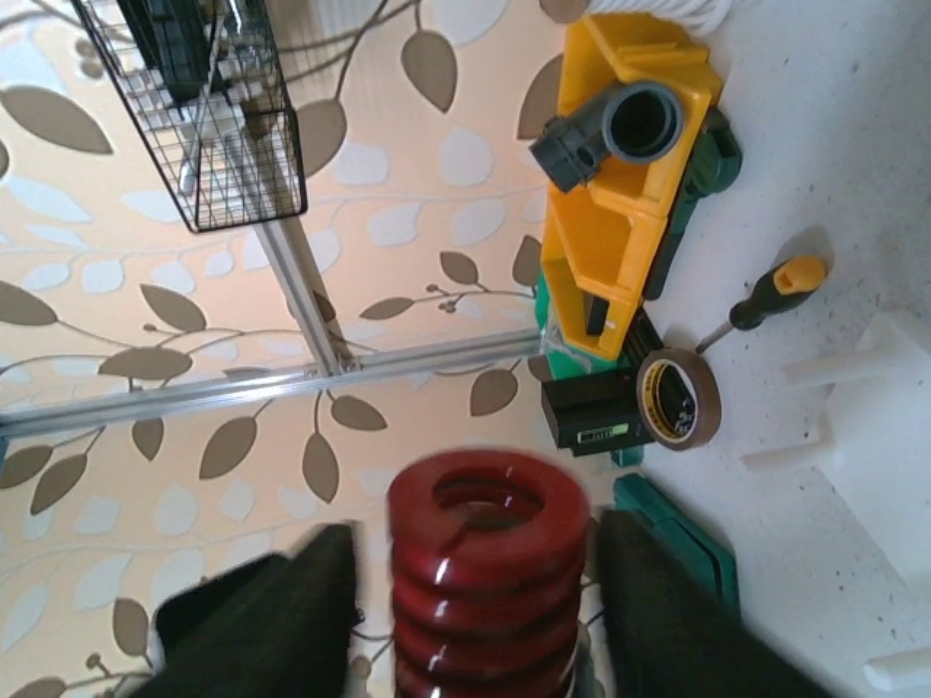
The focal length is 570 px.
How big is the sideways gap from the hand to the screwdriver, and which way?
My estimate is 7.7 inches to the right.
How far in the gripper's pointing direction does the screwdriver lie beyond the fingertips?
Around 10.3 inches to go.
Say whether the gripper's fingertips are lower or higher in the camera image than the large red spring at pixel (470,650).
In the camera image, the gripper's fingertips appear higher than the large red spring at pixel (470,650).
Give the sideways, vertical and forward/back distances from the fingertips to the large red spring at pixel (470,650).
Go 0.0 inches to the right, 0.1 inches down and 0.7 inches back.
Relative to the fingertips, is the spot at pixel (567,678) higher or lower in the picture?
In the picture, the spot at pixel (567,678) appears lower than the fingertips.
